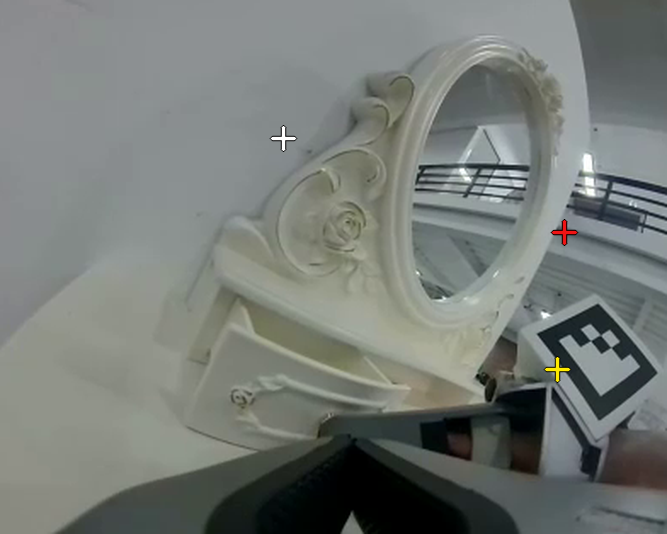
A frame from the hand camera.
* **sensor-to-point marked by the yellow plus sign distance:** 8.8 cm
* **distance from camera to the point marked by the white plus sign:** 32.3 cm
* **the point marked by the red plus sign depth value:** 250.3 cm
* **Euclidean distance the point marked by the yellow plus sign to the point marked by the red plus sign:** 365.5 cm
